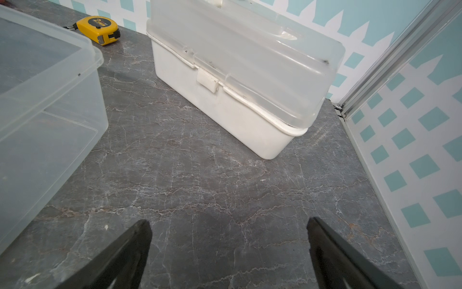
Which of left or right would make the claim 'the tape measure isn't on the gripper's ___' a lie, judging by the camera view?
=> left
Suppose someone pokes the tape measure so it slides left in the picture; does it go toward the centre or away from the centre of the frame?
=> away from the centre
